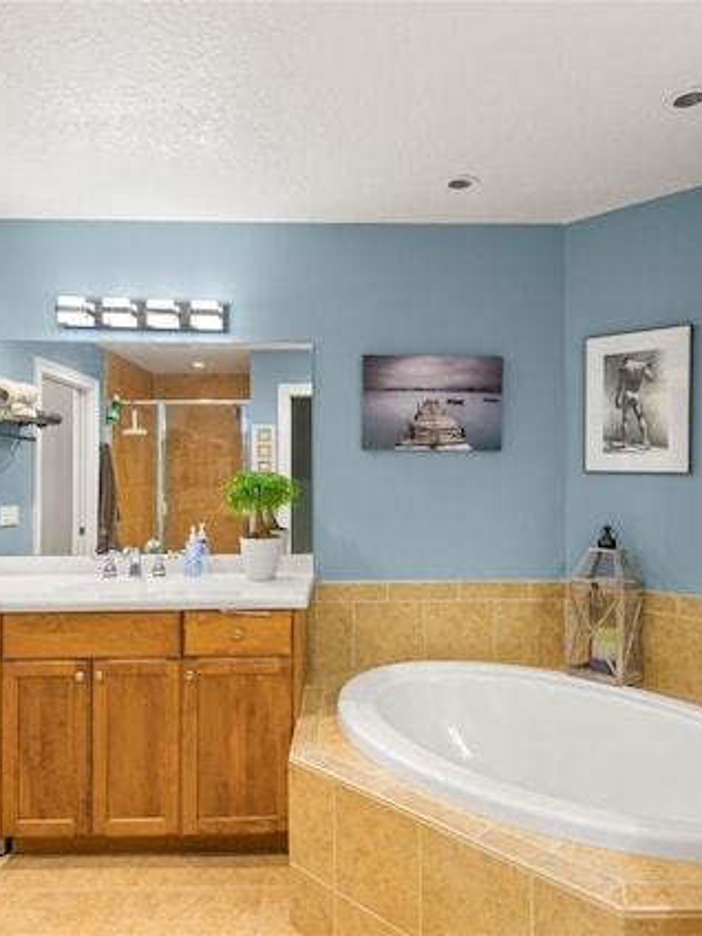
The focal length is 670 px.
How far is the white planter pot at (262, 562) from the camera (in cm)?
263.3
